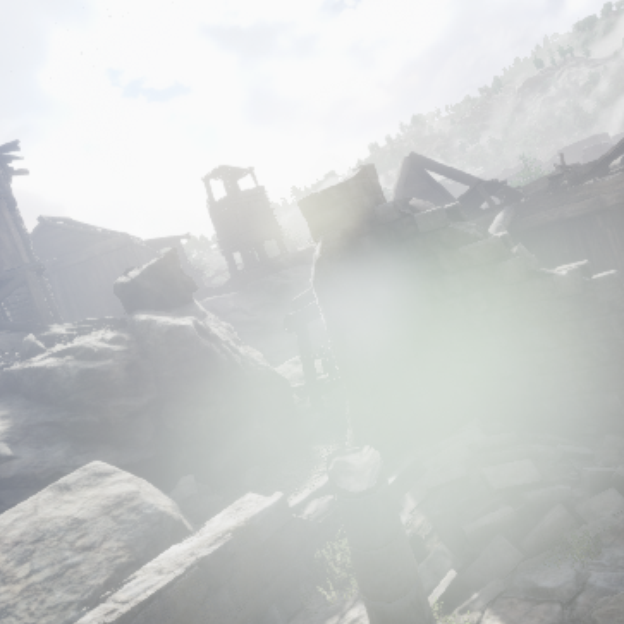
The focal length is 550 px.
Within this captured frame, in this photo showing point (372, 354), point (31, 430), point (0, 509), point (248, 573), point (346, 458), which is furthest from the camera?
point (31, 430)

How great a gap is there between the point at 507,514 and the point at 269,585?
3248 mm

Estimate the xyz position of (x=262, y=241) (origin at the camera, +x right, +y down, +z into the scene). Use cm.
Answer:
(-393, -578, 4370)

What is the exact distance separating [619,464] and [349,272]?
5.20 m

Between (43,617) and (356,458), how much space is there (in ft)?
17.1

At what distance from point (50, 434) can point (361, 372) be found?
832 cm

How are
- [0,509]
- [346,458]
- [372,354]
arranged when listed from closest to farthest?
[346,458], [372,354], [0,509]

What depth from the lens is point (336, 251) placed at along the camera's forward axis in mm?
10168

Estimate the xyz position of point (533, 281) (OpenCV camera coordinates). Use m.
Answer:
(3.69, -0.54, 9.03)

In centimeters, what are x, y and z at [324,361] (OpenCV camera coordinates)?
(43, 160, 1885)

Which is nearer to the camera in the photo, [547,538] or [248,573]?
[547,538]

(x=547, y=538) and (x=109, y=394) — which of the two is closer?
(x=547, y=538)

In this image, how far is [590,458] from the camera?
820 centimetres

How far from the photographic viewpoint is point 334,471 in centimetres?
559

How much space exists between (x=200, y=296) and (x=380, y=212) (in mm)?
26052

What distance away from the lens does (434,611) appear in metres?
6.23

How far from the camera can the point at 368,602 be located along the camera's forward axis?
5625 mm

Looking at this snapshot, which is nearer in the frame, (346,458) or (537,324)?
(346,458)

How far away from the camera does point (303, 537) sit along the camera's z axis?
828cm

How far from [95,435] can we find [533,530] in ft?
35.5

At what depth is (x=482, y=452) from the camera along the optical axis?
8622 mm

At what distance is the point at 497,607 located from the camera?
631cm

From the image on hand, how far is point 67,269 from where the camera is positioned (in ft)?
117
